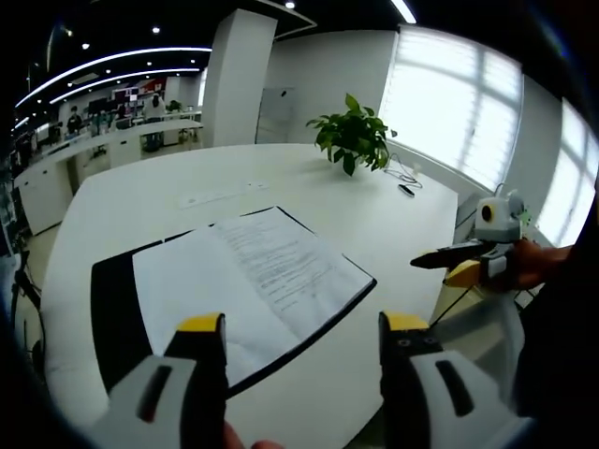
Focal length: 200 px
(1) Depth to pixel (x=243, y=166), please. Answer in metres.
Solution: Somewhere near 0.767 m.
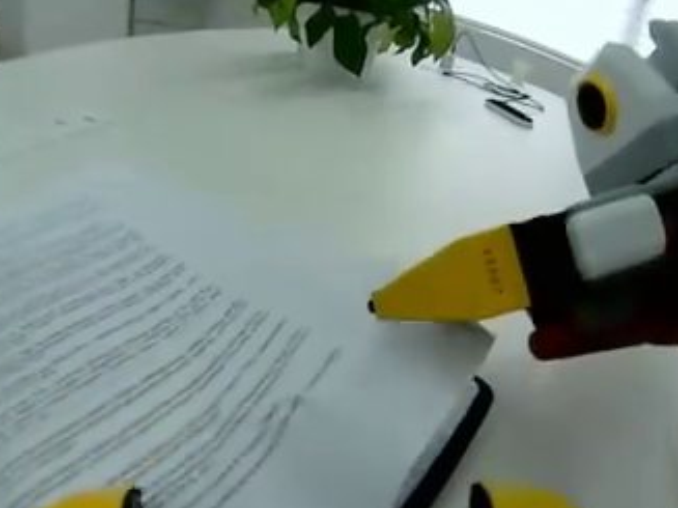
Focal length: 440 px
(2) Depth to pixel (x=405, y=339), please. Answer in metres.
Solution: Somewhere near 0.206 m.
